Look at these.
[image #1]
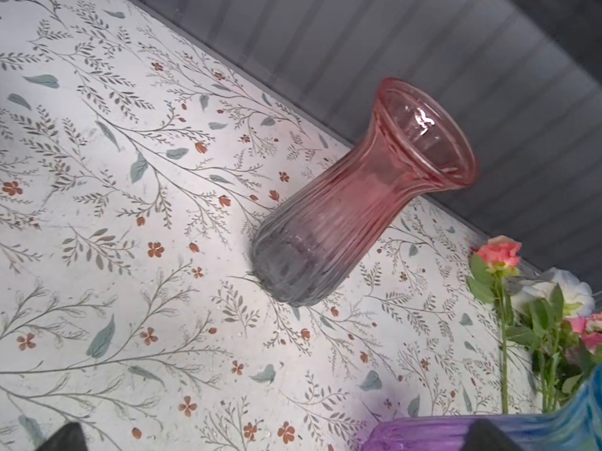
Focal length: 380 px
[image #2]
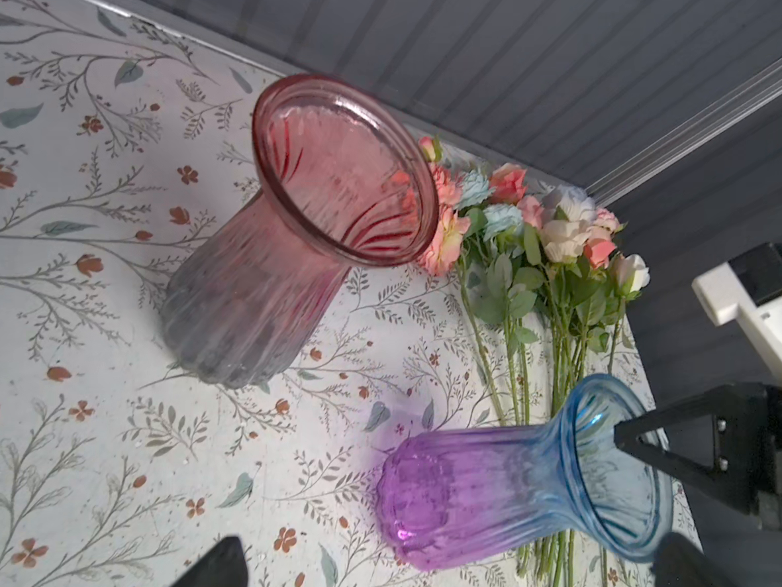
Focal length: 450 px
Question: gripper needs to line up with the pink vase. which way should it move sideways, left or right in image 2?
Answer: left

